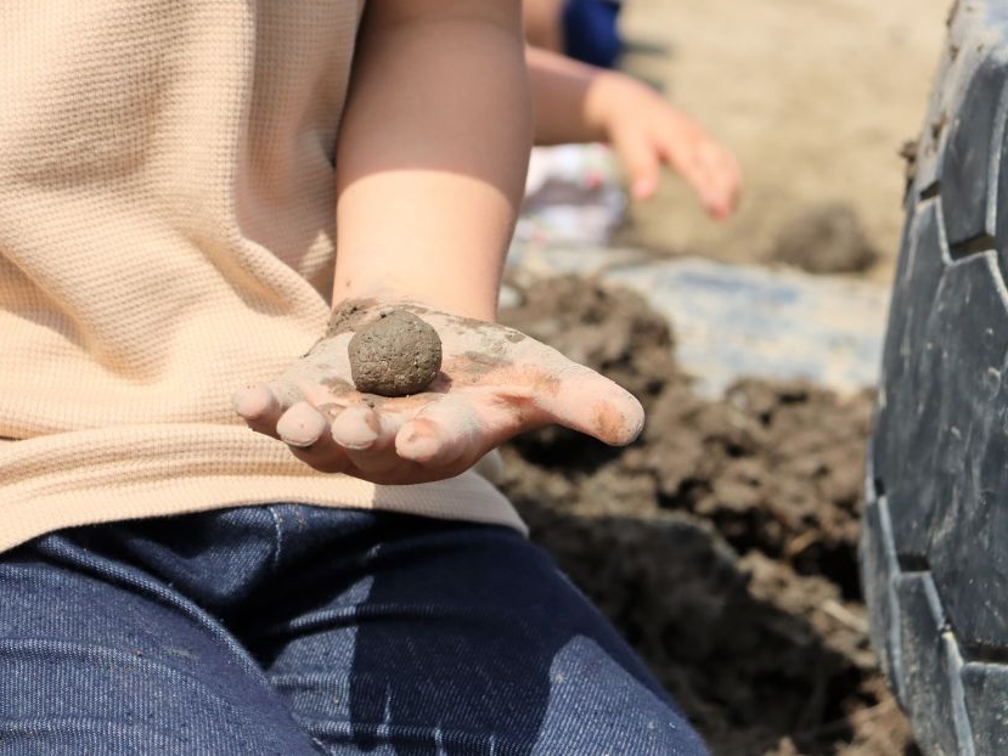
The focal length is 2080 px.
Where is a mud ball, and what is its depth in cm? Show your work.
Position in the image: (395, 355)
Edge pixels: (349, 370), (440, 340)
Size in the image = sqrt((440 - 349)^2 + (370 - 340)^2) = 96 px
Actual size: about 2.5 cm
Distance from the camera = focal length * actual size / size in the image = 2080 * 2.5 / 96 = 54.2 cm
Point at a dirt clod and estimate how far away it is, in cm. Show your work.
Position in the image: (826, 242)
Edge pixels: (776, 240), (872, 244)
Size in the image = sqrt((872 - 776)^2 + (244 - 240)^2) = 96 px
Actual size: about 6.5 cm
Distance from the camera = focal length * actual size / size in the image = 2080 * 6.5 / 96 = 140.8 cm
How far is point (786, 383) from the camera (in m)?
0.917
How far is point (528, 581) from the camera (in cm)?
59.9
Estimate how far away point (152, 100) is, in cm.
58.6
